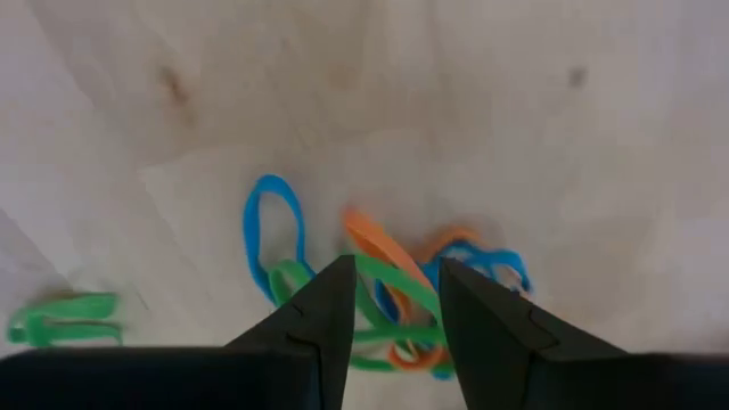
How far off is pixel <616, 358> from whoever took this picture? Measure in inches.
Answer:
1.7 inches.
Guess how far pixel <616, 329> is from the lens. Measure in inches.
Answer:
6.9 inches.
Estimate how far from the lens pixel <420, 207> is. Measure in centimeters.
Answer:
13.7 centimeters.
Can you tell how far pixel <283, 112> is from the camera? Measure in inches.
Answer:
4.6 inches.
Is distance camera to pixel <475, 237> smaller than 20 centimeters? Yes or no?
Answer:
Yes.
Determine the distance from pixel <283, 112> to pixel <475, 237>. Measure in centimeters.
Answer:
8.5 centimeters.
